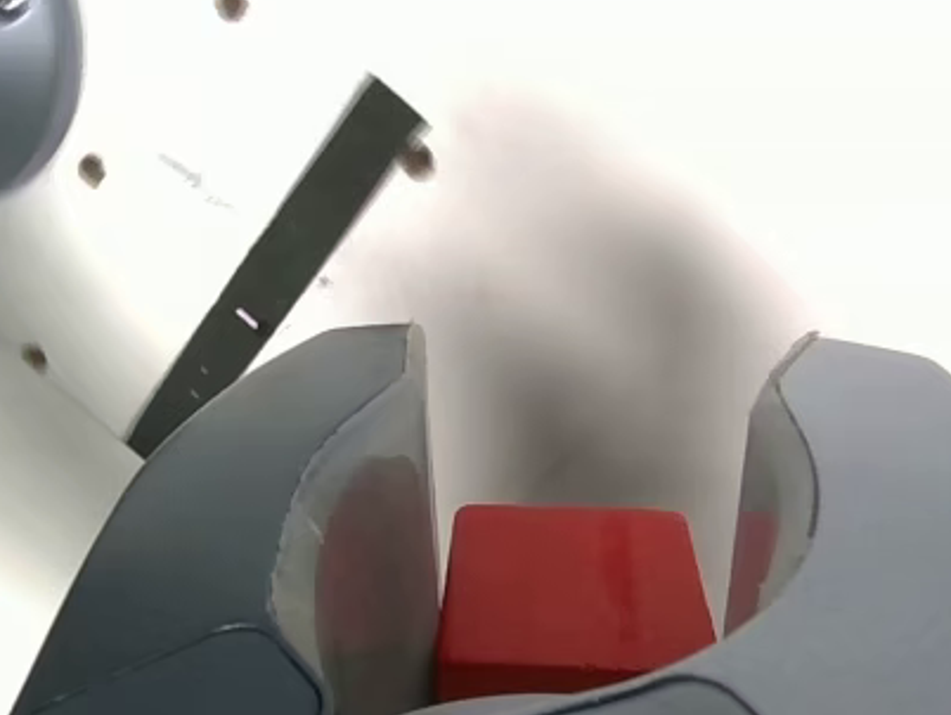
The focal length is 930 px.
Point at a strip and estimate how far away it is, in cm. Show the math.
Position in the image: (289, 256)
Edge pixels: (244, 256), (301, 295)
Size in pixels = √((301 − 244)² + (295 − 256)²) = 69 px
Actual size ≈ 2.0 cm
Distance = focal length × actual size ÷ size in pixels = 930 × 2.0 ÷ 69 = 27.0 cm
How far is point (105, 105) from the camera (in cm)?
26.5
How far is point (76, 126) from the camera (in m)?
0.27
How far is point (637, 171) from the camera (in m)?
0.23
